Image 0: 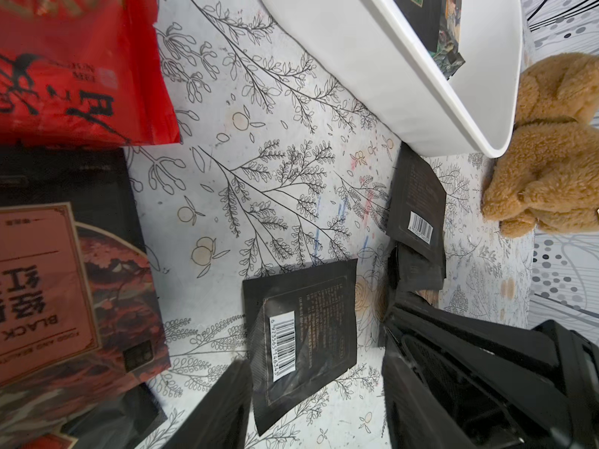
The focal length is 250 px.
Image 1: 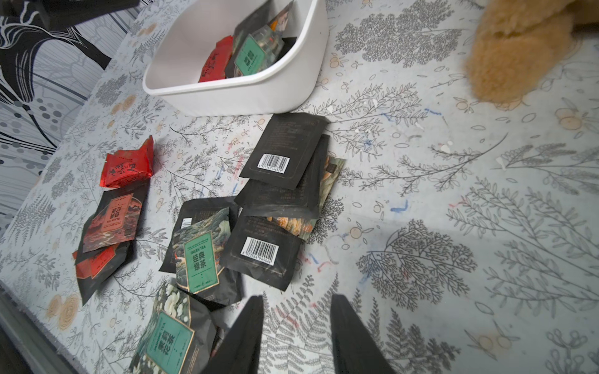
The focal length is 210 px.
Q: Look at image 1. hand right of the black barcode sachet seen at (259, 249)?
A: Yep
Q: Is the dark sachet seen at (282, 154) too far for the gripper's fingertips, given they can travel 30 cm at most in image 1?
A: Nope
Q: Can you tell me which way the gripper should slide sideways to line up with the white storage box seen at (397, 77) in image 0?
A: Right
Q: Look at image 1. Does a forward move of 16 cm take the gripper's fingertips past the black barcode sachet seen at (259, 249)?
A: Yep
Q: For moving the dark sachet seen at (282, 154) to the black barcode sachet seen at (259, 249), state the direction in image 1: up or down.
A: Down
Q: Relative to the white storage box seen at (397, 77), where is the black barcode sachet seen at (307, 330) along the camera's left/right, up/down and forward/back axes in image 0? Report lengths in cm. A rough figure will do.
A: 5 cm left / 14 cm down / 1 cm forward
